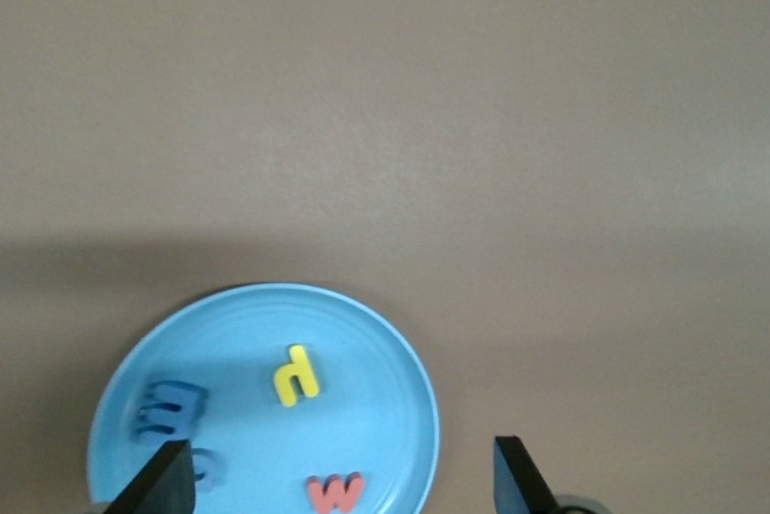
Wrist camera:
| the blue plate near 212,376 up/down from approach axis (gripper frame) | down 2.5 cm |
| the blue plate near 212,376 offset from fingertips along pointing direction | 13.5 cm |
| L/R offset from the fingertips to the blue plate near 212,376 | left 8.6 cm |
